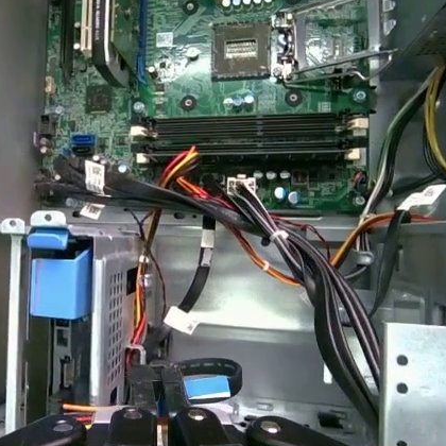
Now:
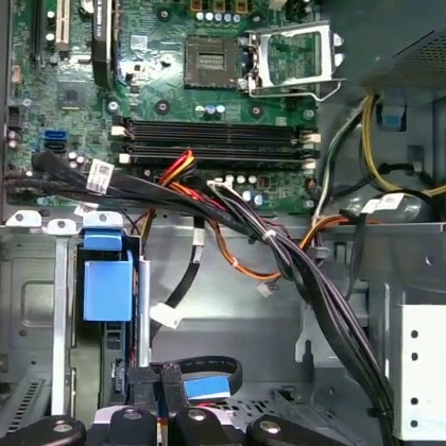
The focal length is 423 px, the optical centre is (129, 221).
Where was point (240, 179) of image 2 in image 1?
[270, 175]
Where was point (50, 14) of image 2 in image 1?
[77, 24]
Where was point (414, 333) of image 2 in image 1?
[402, 359]
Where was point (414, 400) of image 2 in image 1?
[401, 444]
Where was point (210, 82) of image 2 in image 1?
[239, 71]
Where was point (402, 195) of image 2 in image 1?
[445, 187]
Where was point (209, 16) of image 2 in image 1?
[236, 1]
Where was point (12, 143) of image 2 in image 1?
[43, 149]
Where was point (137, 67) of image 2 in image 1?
[162, 64]
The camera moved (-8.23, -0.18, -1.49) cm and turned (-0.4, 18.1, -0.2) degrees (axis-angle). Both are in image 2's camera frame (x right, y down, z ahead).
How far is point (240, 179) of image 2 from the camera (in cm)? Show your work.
Match in image 1: (270, 175)
Lens distortion: small
Corrected for the turn = (270, 175) rotated by (0.4, -18.1, 0.2) degrees = (132, 175)
Shift in x = 132 - 240 = -108 px
Pixels from centre = 132 - 129 = 3 px
Depth = (focal length × move right - pixels from centre × move ahead) / shift = (423 × (-8.23) - 3 × (-1.49)) / (-108) = (-3481.29 - (-4.47)) / (-108) = -3476.82 / (-108) = 32.2 cm
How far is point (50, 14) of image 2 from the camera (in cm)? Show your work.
Match in image 1: (77, 24)
Lens distortion: small
Corrected for the turn = (77, 24) rotated by (0.4, -18.1, 0.2) degrees = (-69, 1)
Shift in x = -69 - 50 = -119 px
Pixels from centre = -69 - 129 = -198 px
Depth = (focal length × move right - pixels from centre × move ahead) / shift = (423 × (-8.23) - (-198) × (-1.49)) / (-119) = (-3481.29 - 295.02) / (-119) = -3776.31 / (-119) = 31.7 cm
